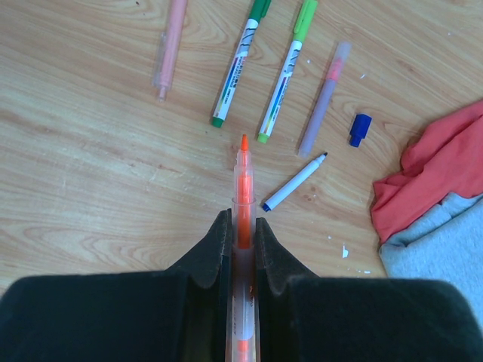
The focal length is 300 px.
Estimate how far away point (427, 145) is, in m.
0.318
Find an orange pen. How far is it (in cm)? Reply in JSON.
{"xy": [244, 215], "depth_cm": 11.5}
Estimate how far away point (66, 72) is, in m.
0.231
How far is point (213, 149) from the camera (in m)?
0.272
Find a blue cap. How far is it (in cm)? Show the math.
Position in the image: (361, 124)
Endpoints: (353, 145), (364, 115)
Apparent size = √((364 − 353)² + (145 − 115)²) = 32 px
Actual size ≈ 3.3 cm
Distance from the camera = focal length × actual size / apparent size = 300 × 3.3 / 32 = 30.9 cm
